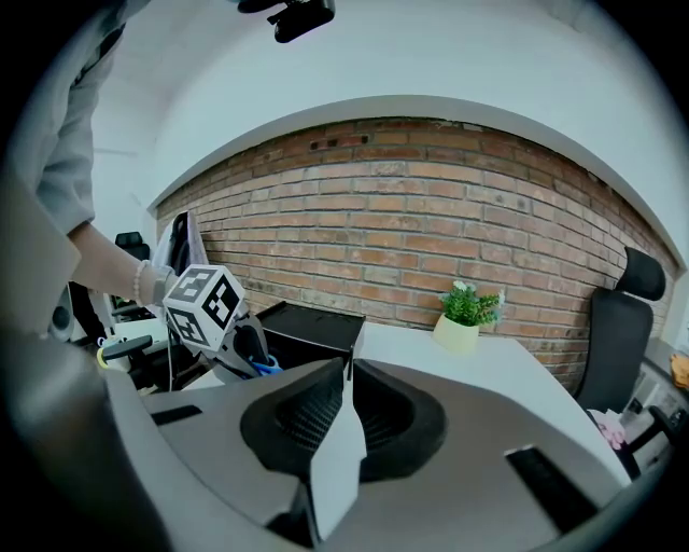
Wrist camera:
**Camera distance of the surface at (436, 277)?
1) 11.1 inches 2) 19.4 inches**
2

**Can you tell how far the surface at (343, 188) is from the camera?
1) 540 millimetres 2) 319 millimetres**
1

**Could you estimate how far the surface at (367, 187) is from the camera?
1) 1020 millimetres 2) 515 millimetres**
2

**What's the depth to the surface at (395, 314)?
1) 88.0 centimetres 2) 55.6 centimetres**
2

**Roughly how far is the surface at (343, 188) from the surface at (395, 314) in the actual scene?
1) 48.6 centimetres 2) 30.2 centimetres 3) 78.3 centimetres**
1

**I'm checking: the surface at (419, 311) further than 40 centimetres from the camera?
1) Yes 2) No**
1

